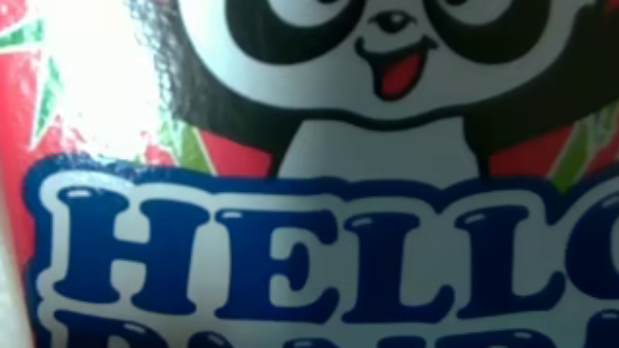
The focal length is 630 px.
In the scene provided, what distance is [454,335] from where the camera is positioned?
0.060 metres

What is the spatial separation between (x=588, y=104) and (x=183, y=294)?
41mm

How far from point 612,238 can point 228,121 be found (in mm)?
37

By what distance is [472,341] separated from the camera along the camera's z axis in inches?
2.38

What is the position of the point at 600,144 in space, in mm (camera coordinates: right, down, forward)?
(27, -3, 58)

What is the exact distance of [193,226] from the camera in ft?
0.192

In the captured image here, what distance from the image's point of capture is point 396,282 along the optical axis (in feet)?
0.193

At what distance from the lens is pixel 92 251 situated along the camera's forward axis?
60 millimetres

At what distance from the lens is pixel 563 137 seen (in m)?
0.058

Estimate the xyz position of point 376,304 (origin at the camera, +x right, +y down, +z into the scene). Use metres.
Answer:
(0.006, 0.012, 0.059)

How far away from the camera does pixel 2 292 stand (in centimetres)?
19.1

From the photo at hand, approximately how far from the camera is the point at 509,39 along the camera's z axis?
0.055 metres

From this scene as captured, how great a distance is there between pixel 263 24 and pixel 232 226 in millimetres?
18

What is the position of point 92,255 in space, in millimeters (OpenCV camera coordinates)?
(-21, 8, 60)

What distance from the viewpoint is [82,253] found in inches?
2.37
